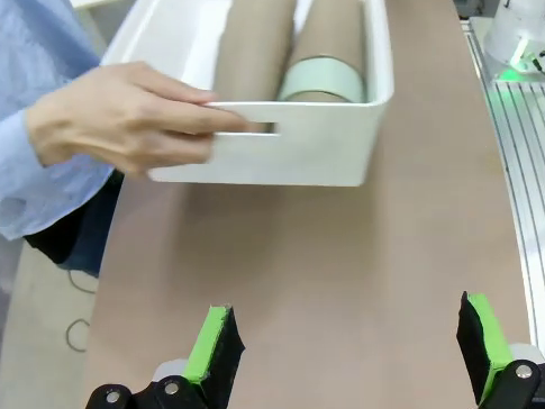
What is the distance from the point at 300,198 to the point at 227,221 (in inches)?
4.33

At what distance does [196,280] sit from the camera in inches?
21.55

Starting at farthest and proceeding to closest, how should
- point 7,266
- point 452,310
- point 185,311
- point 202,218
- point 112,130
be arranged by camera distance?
point 7,266
point 202,218
point 185,311
point 452,310
point 112,130

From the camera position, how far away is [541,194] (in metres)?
0.659

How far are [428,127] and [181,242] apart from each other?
418 mm

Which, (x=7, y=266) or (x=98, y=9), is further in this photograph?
(x=98, y=9)

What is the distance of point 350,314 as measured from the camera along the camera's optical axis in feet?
1.611

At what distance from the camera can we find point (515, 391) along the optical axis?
0.077 metres

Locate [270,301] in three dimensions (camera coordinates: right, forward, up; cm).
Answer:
(-0.4, 51.6, -12.5)

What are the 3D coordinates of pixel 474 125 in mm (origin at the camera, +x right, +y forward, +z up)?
(324, 590, 127)

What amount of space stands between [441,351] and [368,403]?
0.361 ft

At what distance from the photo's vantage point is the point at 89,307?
155.7 cm

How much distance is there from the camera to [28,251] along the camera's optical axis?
1.753 meters

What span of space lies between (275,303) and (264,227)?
4.37 inches

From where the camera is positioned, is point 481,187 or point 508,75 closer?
point 481,187

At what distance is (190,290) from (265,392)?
0.171 metres

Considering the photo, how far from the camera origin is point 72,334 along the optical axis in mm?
1509

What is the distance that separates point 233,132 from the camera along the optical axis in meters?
0.295

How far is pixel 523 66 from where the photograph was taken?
2.586ft

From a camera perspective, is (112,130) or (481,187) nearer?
(112,130)

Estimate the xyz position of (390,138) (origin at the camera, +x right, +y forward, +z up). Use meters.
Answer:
(0.181, 0.603, 0.101)

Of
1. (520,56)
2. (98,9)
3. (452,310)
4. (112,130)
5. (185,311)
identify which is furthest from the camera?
(98,9)

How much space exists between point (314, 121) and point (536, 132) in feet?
2.273
